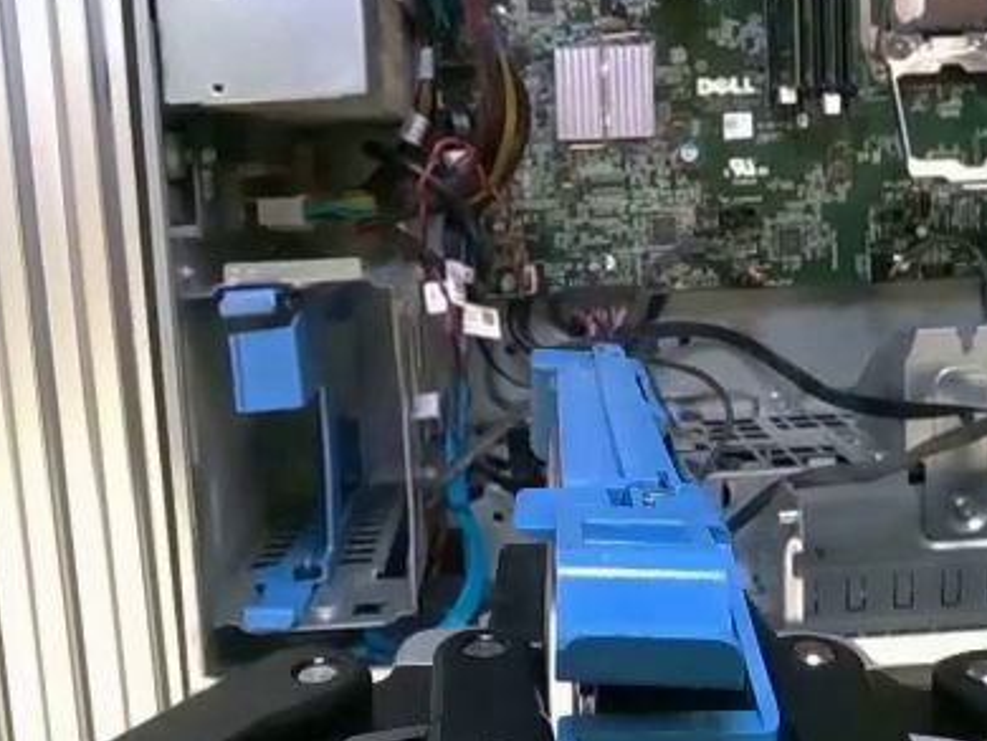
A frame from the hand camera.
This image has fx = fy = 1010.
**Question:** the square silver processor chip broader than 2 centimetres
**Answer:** yes

